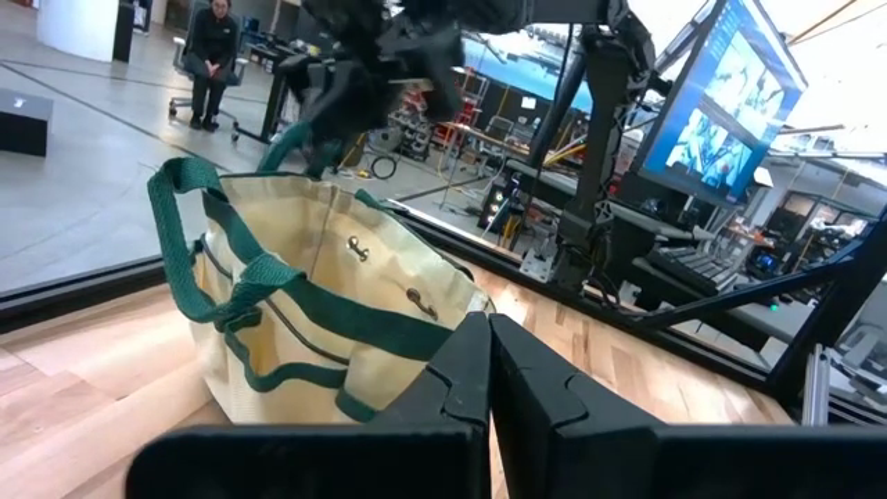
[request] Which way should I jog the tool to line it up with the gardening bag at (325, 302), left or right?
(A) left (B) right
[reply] A
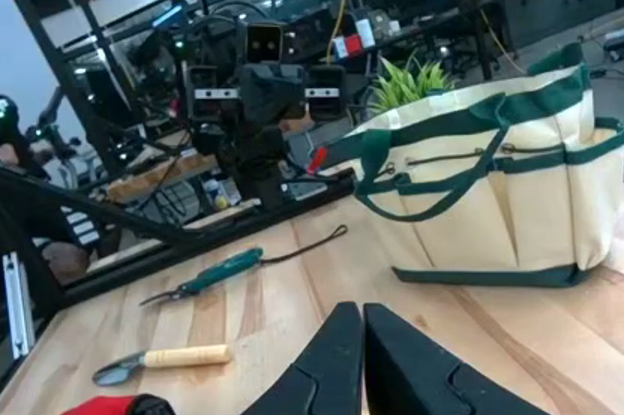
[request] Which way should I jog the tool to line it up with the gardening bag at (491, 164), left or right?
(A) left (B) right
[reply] B
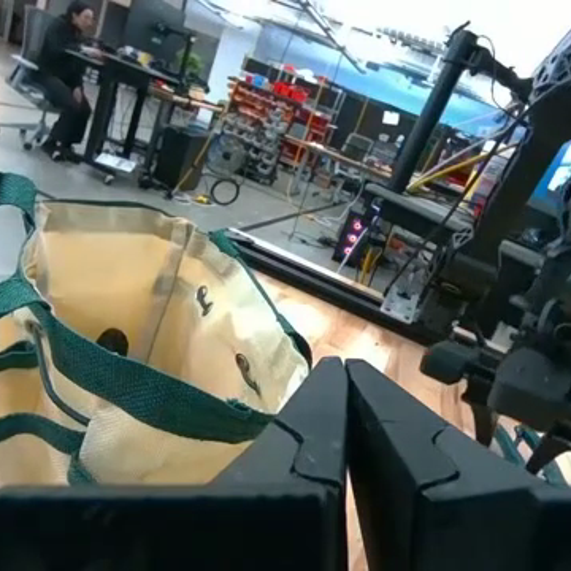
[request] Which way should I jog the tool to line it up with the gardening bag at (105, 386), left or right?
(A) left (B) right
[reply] A
